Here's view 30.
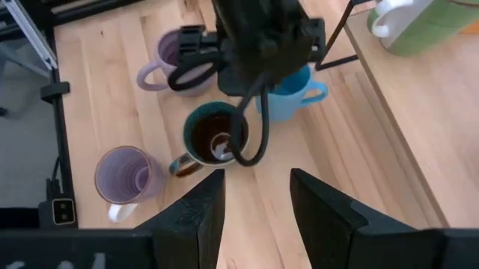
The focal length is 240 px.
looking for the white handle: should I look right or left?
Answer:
left
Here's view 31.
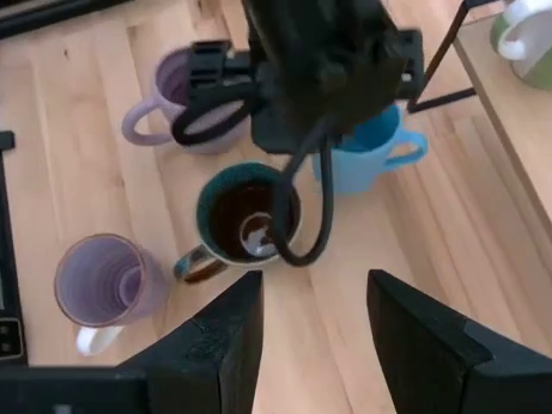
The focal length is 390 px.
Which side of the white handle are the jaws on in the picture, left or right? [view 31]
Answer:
right
